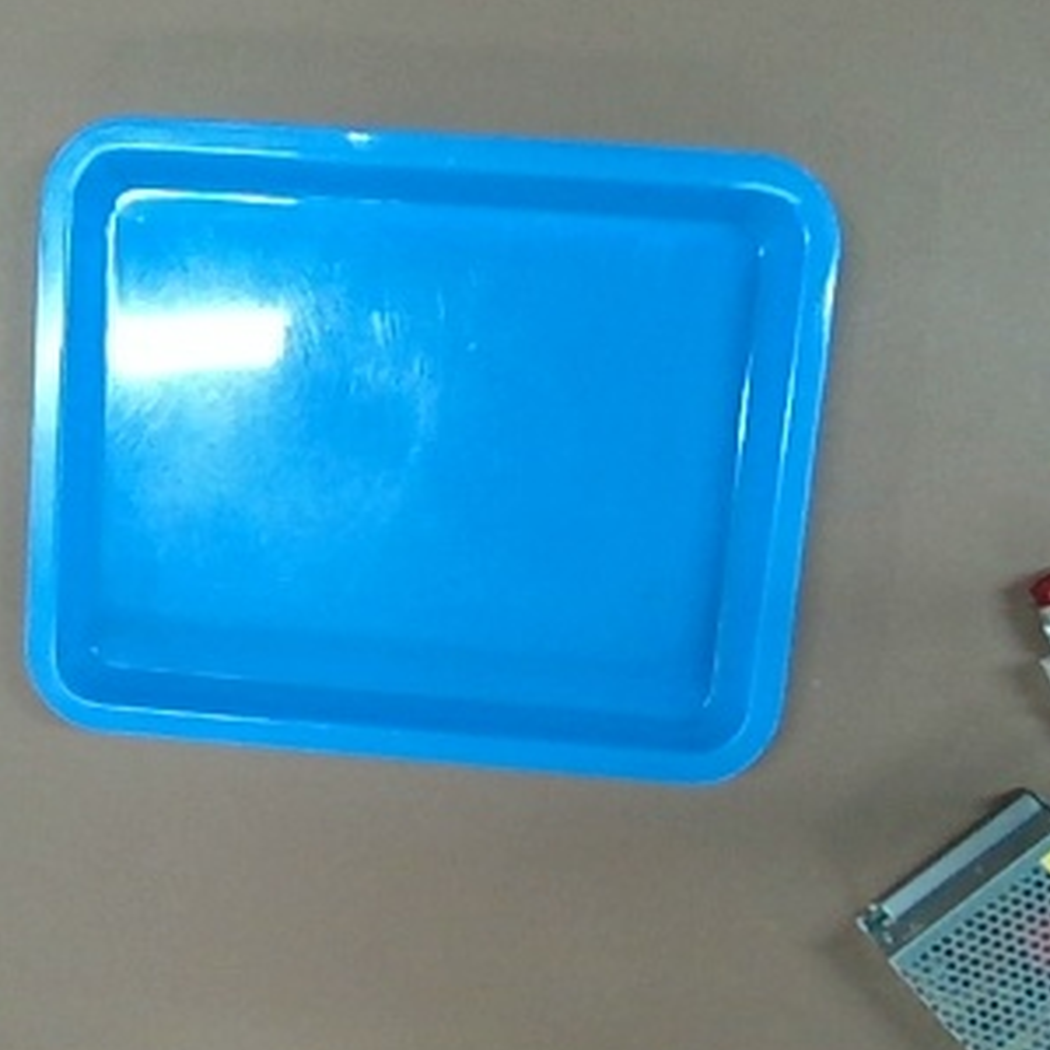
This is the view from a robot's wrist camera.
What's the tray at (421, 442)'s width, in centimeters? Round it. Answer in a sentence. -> The tray at (421, 442) measures 33 centimeters across.
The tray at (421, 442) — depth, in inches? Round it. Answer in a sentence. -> From the viewpoint of this photo, the tray at (421, 442) is 24 inches away.
